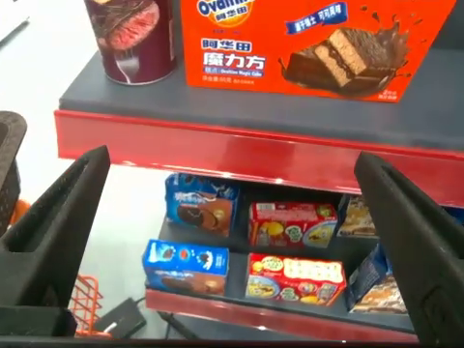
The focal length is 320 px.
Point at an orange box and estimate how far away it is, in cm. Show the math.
Pixel: (313, 43)
Endpoints: (183, 51), (427, 51)
Size in the image = 427 - 183 = 244 px
Physical size: about 17.1 cm
Depth = focal length * physical size / size in the image = 320 * 17.1 / 244 = 22.4 cm
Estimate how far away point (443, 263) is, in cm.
7.8
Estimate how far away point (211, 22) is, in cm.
22.5
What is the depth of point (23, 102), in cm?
161.3
